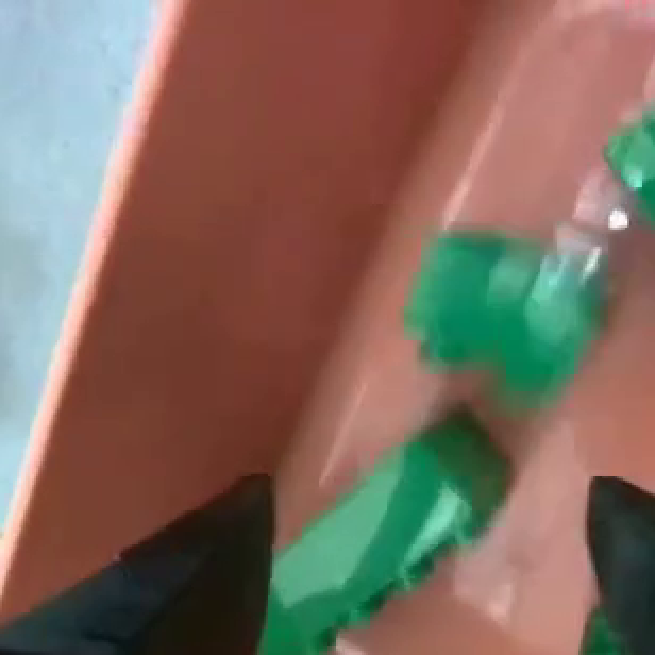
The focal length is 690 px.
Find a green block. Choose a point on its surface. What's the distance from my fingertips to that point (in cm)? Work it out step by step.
Where the fingertips would meet: at (439, 510), depth ~ 11.0 cm
Green block: at (420, 507), depth ~ 13.1 cm
Ahead = object depth - fingertip depth = 13.1 - 11.0 = 2.1 cm
Right of the fingertips ~ -0.2 cm
Down from the fingertips ~ 0.3 cm
Total distance = sqrt(ahead**2 + right**2 + down**2) = sqrt(2.1**2 + (-0.2)**2 + 0.3**2) = 2.1 cm
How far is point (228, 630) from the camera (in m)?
0.080
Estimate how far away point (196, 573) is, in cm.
7.1
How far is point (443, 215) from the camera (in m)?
0.151
